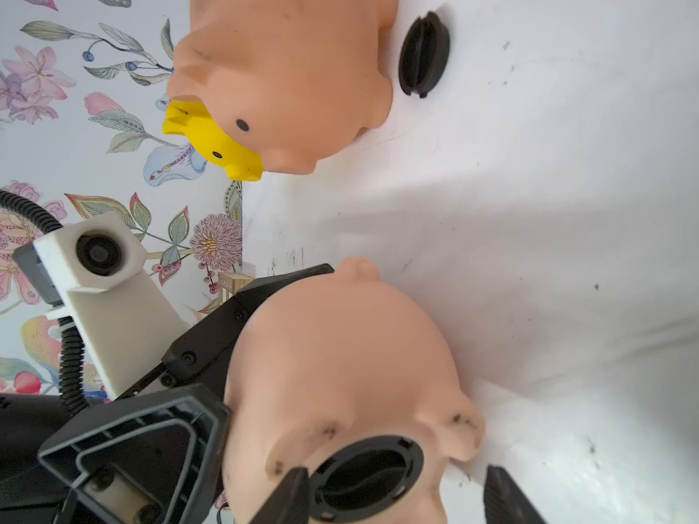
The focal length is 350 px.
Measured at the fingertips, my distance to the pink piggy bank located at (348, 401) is 1 in.
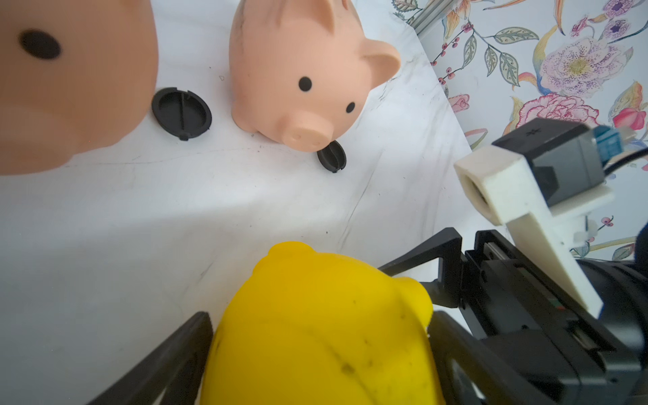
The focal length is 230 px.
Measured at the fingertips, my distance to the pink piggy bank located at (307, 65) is 5 in.
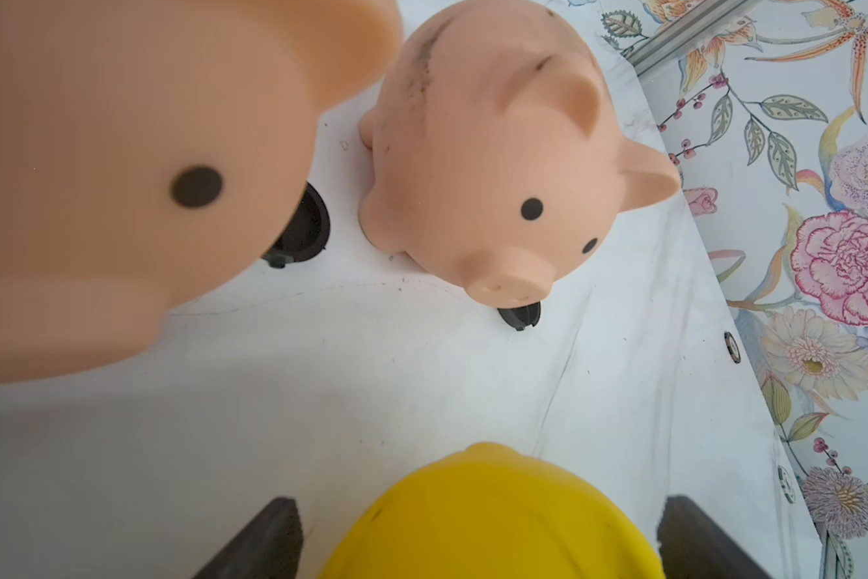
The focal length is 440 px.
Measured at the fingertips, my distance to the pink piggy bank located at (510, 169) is 4 in.
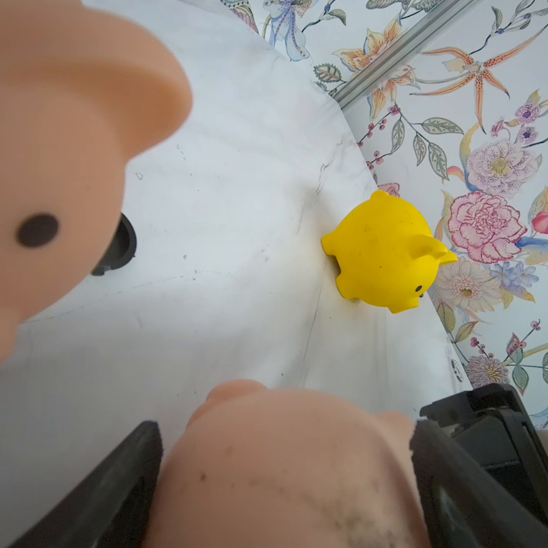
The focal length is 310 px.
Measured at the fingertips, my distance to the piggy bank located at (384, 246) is 9 in.
